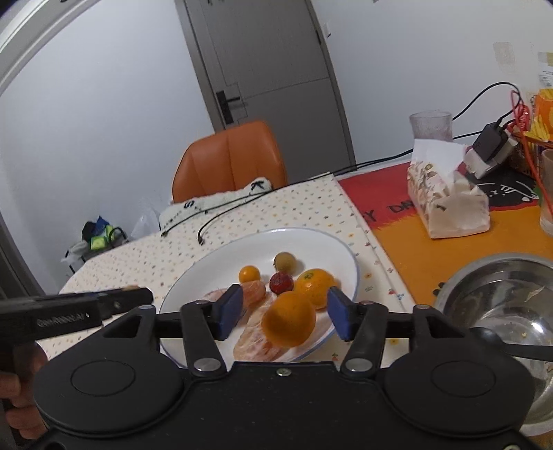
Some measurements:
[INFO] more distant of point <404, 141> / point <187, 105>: Point <187, 105>
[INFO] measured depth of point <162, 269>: 40.9 cm
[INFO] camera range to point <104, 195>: 168.1 cm
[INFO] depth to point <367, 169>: 53.9 cm
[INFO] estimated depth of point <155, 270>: 41.3 cm
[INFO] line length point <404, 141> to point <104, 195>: 208.3 cm
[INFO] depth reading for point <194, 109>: 153.4 cm
